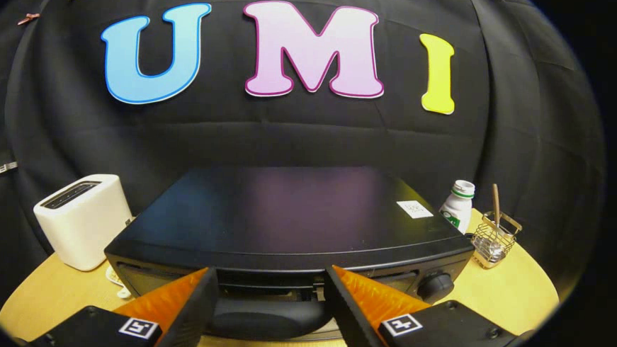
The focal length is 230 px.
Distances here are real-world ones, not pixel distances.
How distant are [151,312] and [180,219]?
13.3 centimetres

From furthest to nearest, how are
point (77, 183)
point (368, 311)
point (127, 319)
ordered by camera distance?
point (77, 183)
point (368, 311)
point (127, 319)

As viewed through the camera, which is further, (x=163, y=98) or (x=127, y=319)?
(x=163, y=98)

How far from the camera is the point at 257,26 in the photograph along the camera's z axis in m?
0.450

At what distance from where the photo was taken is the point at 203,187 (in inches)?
10.24

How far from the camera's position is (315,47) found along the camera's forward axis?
500 millimetres

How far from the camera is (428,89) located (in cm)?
60.3

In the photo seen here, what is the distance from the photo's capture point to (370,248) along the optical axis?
16.7 centimetres

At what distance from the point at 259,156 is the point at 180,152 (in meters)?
0.202

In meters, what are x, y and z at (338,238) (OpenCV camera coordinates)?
(0.026, 0.059, 0.179)

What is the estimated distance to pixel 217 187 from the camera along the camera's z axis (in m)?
0.262

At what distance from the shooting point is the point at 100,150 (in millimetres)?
445

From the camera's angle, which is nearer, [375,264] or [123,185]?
[375,264]

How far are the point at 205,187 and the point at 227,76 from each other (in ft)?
1.197

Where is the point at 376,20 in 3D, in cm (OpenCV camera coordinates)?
(21.6, -49.3, 50.3)

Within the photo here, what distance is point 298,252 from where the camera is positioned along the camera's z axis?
0.527 feet

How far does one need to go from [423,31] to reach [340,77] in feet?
1.279

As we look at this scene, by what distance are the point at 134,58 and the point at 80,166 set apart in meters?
0.397

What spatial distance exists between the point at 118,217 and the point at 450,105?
3.253ft

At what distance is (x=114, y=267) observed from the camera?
0.430 ft

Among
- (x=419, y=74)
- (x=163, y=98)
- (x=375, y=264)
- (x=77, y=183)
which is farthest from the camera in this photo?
(x=419, y=74)

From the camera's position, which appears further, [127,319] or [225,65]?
[225,65]

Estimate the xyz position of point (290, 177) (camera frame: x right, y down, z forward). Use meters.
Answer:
(-0.023, 0.006, 0.305)
